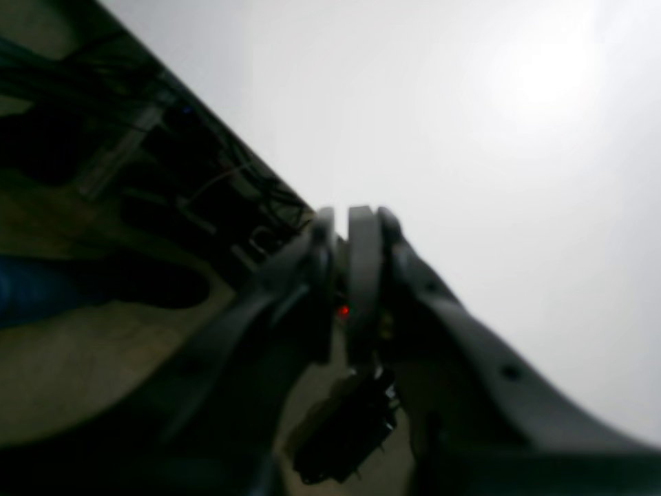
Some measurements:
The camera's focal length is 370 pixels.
**Estimate the distance from the camera to point (438, 201).
Options: 435 mm | 259 mm | 154 mm**
154 mm

**So how far away from us is the white table at (554, 138) in this picture?
Options: 40 mm | 20 mm | 77 mm | 150 mm**
150 mm

**How far back from the lens is point (486, 91)?
Options: 151 mm | 83 mm**
151 mm

**If you measured straight from the white table at (554, 138) to point (332, 36) with a ruler, what would you get?
Options: 100 mm | 210 mm**
100 mm

